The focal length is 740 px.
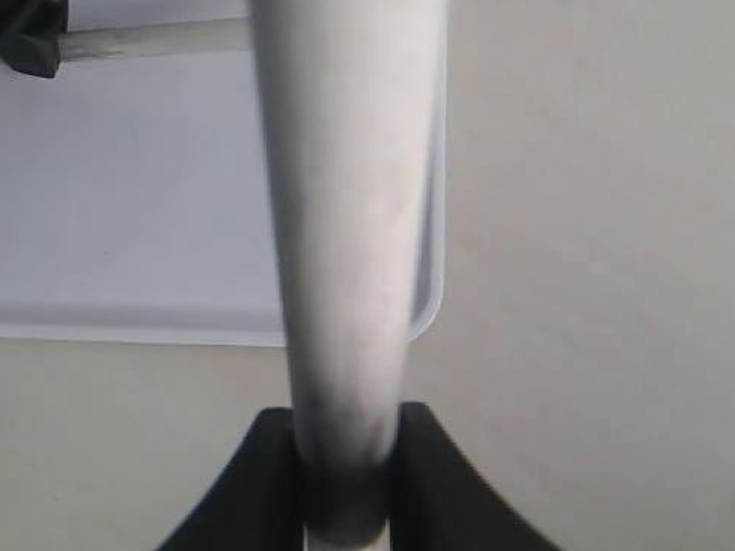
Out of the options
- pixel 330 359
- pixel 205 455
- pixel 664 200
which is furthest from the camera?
pixel 664 200

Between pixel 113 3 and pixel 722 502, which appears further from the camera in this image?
pixel 113 3

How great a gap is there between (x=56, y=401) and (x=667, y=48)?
35.6 cm

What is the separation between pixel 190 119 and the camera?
0.382 metres

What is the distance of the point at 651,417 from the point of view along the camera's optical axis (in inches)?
14.15

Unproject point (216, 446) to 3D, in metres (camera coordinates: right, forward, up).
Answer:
(-0.072, 0.353, -0.081)

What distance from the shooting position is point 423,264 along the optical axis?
1.202 feet

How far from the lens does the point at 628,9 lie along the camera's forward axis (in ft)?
1.303

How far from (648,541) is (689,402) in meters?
0.066

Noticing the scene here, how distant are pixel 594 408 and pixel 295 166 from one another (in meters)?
0.323

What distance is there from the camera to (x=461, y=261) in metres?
0.371

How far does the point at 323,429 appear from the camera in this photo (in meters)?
0.093

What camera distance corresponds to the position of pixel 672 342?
366mm

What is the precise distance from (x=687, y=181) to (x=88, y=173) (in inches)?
11.94

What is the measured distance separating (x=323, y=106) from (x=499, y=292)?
1.038 feet

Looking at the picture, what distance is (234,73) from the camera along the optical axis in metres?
0.387

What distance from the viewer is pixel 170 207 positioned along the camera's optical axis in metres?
0.373

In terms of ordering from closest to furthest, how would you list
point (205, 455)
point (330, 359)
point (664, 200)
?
point (330, 359)
point (205, 455)
point (664, 200)

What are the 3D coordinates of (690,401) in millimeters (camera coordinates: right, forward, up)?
(151, 361, -59)

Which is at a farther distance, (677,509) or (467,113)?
(467,113)

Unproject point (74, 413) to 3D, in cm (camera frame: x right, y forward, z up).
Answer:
(-14.1, 35.4, -6.6)

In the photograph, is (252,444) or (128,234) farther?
(128,234)

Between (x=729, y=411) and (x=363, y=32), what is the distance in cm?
35.8
